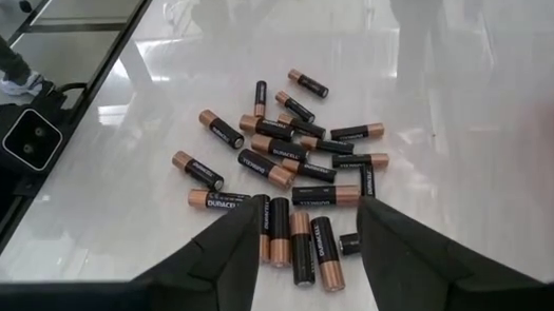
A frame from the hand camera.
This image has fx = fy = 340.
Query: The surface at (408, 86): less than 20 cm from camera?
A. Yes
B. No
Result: B
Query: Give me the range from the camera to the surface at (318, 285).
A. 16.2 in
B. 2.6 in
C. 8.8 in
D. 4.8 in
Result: C
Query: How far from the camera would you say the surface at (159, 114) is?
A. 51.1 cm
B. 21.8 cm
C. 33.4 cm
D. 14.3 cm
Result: C
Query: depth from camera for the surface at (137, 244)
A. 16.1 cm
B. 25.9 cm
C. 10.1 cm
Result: B
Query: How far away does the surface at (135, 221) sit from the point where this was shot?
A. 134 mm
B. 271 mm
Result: B
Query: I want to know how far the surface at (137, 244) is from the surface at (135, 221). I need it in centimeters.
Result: 2.0 cm
